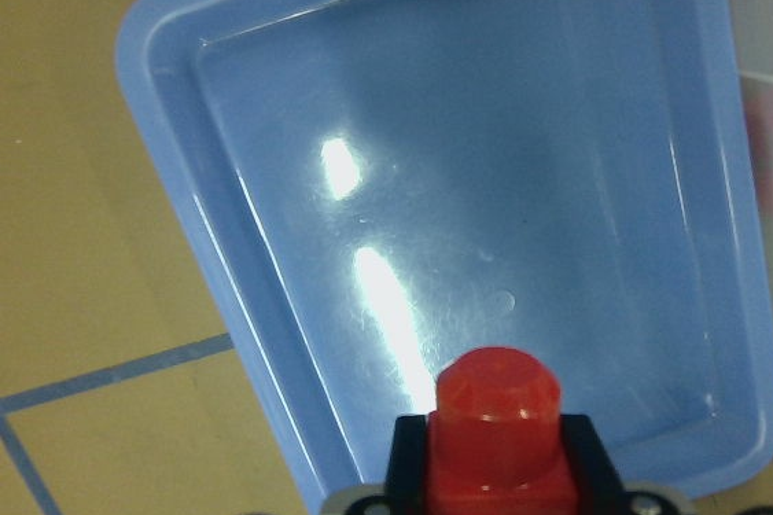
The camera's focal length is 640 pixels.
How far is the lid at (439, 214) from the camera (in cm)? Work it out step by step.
Actual span ≈ 26.4 cm
Endpoints: (194, 249), (749, 170)
Span in pixels = sqrt((749 - 194)^2 + (249 - 170)^2) = 561 px
Depth = focal length * actual span / span in pixels = 640 * 26.4 / 561 = 30.1 cm
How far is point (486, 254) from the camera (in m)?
0.335
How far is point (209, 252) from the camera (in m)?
0.297
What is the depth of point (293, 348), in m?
0.334
